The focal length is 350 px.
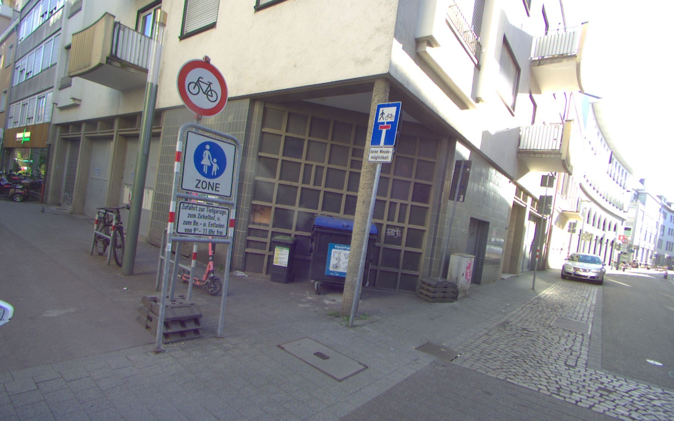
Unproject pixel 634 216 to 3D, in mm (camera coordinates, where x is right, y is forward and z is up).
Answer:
(58152, 68177, 664)

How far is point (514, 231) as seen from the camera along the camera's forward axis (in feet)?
50.5

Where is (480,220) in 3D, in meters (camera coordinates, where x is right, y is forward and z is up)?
(4.15, 10.14, -0.01)

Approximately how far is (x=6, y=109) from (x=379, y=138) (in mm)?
30562

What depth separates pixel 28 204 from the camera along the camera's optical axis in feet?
52.4

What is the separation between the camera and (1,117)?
25.6 m

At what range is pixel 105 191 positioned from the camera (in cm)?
1310

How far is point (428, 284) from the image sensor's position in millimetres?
7393

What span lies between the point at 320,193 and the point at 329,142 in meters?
1.08

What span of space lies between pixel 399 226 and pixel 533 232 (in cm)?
1497

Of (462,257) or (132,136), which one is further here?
(132,136)

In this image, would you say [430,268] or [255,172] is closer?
[255,172]

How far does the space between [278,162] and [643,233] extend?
9368 cm

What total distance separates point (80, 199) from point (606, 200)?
60.2 metres

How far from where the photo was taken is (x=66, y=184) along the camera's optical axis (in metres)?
16.6

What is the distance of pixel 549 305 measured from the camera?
9348mm

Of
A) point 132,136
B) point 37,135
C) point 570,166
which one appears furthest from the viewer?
point 37,135

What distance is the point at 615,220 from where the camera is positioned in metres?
54.9

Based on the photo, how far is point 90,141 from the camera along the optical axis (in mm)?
14265

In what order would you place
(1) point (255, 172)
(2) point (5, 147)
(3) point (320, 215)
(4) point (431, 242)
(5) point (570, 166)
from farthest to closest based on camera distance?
1. (2) point (5, 147)
2. (5) point (570, 166)
3. (4) point (431, 242)
4. (1) point (255, 172)
5. (3) point (320, 215)

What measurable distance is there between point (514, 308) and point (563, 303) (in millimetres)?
2701

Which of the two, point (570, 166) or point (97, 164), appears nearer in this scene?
point (570, 166)

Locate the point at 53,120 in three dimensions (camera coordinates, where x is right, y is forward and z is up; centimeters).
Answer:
(-1351, 1640, 451)
